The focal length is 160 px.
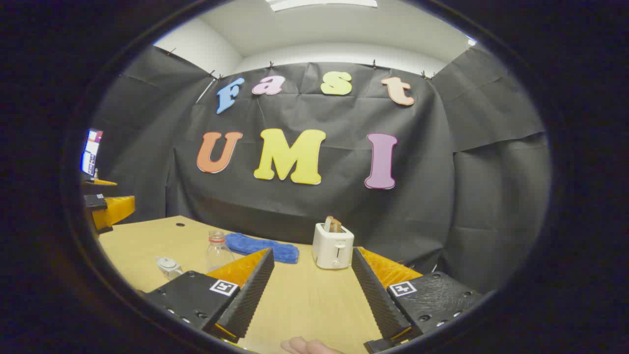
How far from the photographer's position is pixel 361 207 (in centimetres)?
69.7

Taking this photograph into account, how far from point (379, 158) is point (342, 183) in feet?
0.695

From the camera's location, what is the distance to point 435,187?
1.925ft

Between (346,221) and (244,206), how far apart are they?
526mm

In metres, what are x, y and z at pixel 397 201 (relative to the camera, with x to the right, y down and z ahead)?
(0.370, 0.108, 0.647)

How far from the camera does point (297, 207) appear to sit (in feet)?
2.437

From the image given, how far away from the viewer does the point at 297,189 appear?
0.757 m

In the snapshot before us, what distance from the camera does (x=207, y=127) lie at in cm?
95.4

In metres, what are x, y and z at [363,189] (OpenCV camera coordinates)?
(0.216, 0.045, 0.695)

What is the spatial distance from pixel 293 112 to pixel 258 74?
2.255 feet

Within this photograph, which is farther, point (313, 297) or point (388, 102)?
point (388, 102)

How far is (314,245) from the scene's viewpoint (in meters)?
0.621

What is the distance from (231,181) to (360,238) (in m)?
0.774

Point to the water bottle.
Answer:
(217, 251)

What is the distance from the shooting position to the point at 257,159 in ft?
2.697

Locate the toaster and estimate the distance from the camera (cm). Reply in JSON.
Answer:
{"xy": [332, 245], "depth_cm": 48.6}

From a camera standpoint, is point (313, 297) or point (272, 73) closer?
point (313, 297)

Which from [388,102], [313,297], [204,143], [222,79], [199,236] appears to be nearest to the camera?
[313,297]

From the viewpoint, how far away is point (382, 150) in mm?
668
